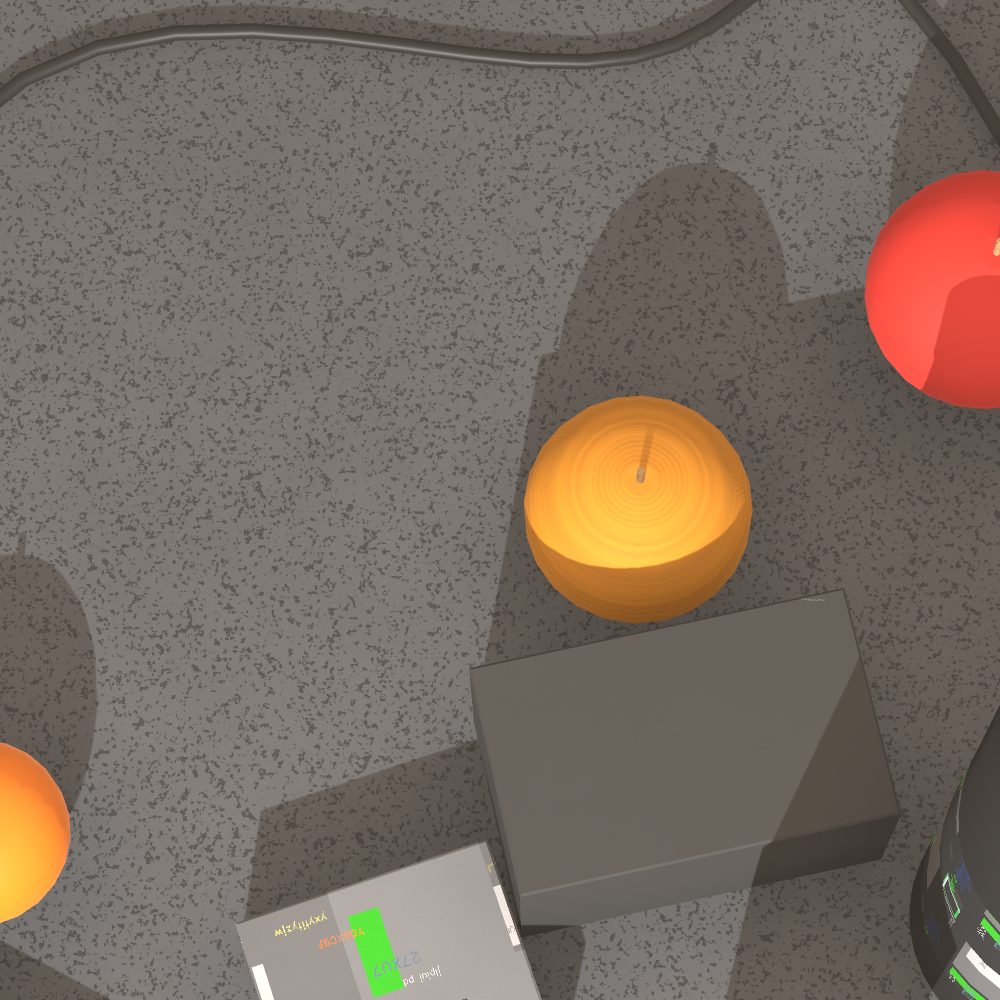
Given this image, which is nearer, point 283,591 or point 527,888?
point 527,888

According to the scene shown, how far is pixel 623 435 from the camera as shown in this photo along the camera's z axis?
1.204 metres

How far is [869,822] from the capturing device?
1161mm

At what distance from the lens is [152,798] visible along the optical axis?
4.070 feet

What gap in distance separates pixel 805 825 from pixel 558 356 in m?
0.208

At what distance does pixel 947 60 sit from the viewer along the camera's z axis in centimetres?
130.7

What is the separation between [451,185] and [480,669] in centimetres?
20.6

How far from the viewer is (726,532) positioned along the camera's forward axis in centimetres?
120.7

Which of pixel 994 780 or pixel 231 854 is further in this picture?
pixel 231 854

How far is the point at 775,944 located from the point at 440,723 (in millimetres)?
133

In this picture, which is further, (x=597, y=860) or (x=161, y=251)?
(x=161, y=251)

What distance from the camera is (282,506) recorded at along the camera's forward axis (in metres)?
1.268

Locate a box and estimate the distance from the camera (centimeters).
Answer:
(683, 762), 116.4 centimeters

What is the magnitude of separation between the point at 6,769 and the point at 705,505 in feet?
0.782

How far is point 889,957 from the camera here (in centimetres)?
122.2

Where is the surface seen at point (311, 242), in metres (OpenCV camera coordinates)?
(-0.065, -0.089, 1.295)

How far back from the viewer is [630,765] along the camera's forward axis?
1.164 meters

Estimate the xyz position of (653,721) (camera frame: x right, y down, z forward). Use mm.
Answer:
(48, 69, 1168)
